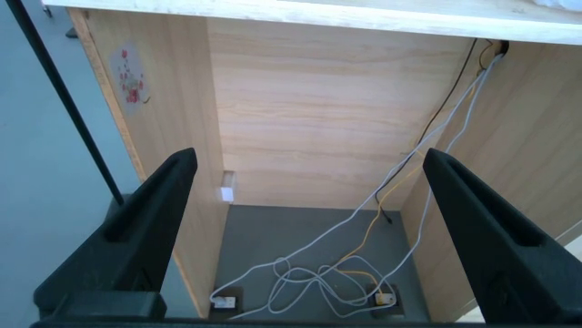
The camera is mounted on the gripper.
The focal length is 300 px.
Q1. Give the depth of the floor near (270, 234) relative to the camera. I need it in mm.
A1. 1191

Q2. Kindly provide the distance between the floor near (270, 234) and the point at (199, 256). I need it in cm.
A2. 40.1

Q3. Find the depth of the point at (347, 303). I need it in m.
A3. 1.073

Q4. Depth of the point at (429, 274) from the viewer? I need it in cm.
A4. 109.7

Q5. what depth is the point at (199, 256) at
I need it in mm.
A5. 824

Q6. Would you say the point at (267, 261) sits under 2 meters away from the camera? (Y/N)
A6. Y.

